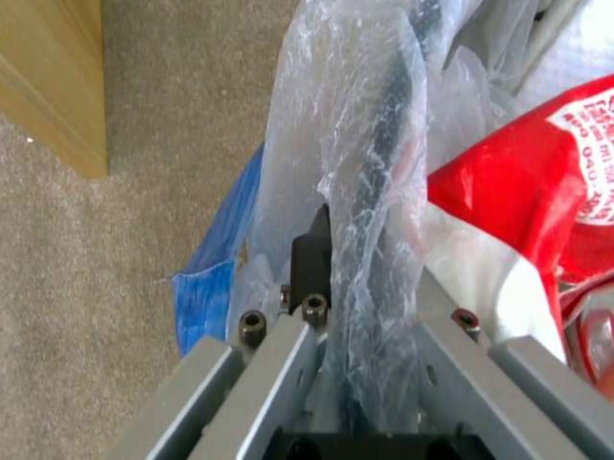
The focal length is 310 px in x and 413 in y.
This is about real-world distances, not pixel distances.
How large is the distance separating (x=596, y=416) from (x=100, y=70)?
47.3cm

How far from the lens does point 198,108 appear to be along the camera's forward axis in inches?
15.52

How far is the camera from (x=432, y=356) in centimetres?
8.7

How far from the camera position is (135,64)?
15.39 inches

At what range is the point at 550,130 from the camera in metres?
0.132

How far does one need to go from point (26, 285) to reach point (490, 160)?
0.441m

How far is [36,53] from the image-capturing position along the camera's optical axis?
0.249 m

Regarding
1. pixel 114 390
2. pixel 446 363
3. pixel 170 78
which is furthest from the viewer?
pixel 170 78

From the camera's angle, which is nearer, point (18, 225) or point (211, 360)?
point (211, 360)

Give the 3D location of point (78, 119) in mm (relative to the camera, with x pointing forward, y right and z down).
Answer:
(311, -229, -85)

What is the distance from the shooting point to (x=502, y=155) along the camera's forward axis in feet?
0.439

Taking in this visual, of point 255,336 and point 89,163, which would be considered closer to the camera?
point 255,336

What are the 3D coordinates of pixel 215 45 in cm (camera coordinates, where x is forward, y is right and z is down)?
(41.0, -11.9, -18.5)

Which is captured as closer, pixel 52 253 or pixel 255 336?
pixel 255 336

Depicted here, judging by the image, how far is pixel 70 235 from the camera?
1.151 feet

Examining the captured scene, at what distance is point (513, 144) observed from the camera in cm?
13.5

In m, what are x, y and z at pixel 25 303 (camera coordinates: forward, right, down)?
(0.334, -0.304, 0.058)

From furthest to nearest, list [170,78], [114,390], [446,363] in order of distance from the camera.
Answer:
[170,78] → [114,390] → [446,363]

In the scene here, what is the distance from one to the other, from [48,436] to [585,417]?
43.4cm

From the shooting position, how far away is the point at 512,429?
63 millimetres

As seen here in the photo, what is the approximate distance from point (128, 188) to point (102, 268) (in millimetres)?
75

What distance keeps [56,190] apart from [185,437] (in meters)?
0.393
